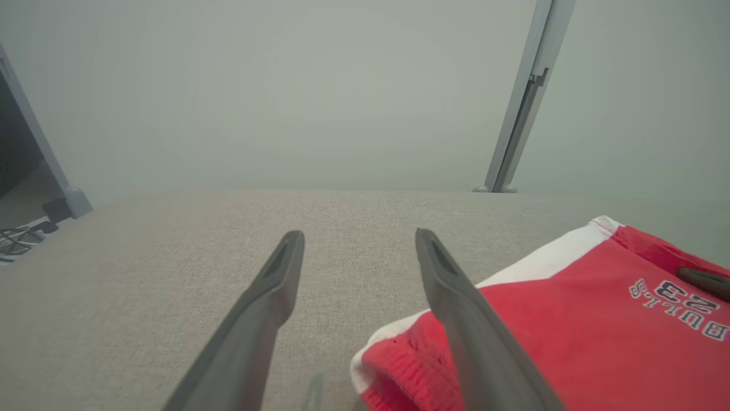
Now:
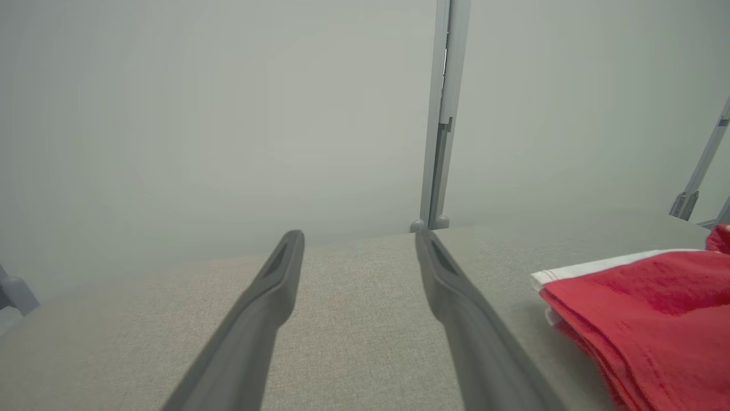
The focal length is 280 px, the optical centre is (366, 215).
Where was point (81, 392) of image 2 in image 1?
[126, 295]
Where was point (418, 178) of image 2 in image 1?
[492, 137]
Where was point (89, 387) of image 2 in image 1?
[135, 291]
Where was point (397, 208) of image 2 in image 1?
[461, 169]
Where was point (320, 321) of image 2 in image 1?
[391, 264]
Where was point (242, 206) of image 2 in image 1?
[298, 144]
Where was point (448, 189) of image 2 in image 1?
[523, 156]
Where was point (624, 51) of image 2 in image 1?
out of view
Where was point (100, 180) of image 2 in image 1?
[162, 97]
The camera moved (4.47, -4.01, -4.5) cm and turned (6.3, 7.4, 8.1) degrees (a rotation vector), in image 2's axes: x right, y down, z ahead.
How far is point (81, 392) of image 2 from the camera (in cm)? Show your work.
Same point in image 1: (126, 295)
Lens distortion: too large to triangulate
Depth by eye ~ 21.2 cm
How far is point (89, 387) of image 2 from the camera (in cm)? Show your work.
Same point in image 1: (135, 291)
Lens distortion: too large to triangulate
Depth by eye ~ 21.7 cm
